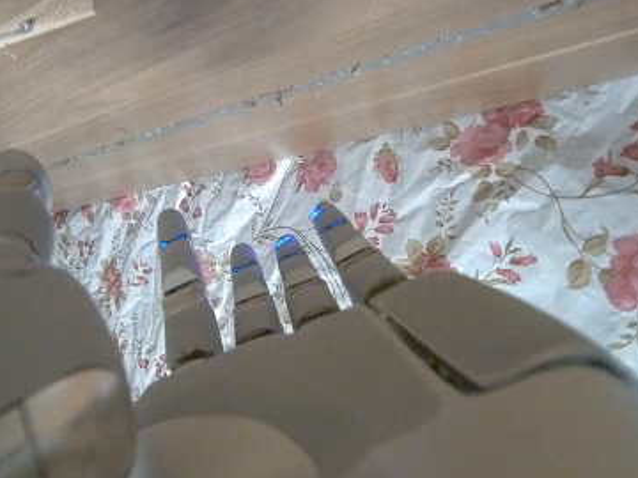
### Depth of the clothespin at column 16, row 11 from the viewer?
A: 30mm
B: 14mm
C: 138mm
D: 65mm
C

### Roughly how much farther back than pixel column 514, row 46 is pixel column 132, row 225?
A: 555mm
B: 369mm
B

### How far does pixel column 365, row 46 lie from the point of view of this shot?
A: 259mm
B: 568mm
A

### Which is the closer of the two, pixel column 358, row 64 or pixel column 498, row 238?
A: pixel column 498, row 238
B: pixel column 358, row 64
B

